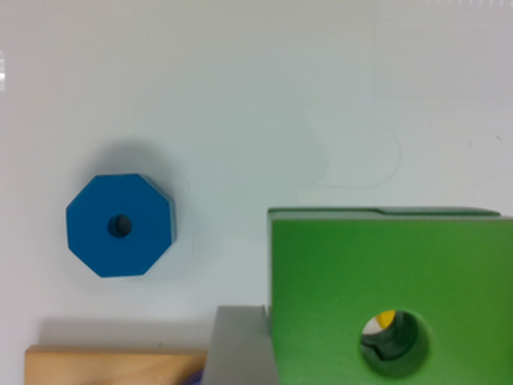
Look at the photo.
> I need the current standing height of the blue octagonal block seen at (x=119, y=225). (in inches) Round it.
1 inch
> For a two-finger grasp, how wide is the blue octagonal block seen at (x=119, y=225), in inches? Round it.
3 inches
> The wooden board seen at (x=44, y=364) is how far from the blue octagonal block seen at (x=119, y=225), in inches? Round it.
4 inches
